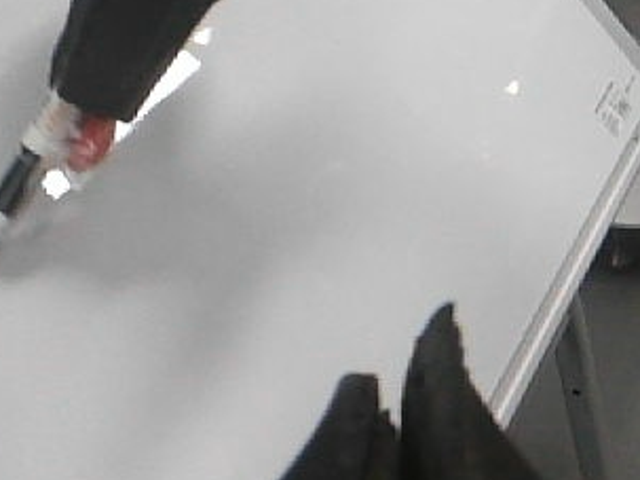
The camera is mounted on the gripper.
how far away is pixel [372, 172] from the camera in this shot
A rough figure will do.
55 centimeters
Which is at less depth: pixel [628, 358] or pixel [155, 142]?
pixel [155, 142]
Depth-wise, how much farther is pixel [140, 134] than pixel [353, 459]? A rough figure will do.
40 centimeters
How much is the distance from pixel [140, 134] to pixel [353, 459]? A rough figure will do.
41 centimeters
How far off is pixel [248, 366] from whoever took this picture? A rough figure will do.
48 centimeters
Taking 30 centimeters as the threshold, is pixel [349, 259] beyond it from the camera? (yes/no)
yes
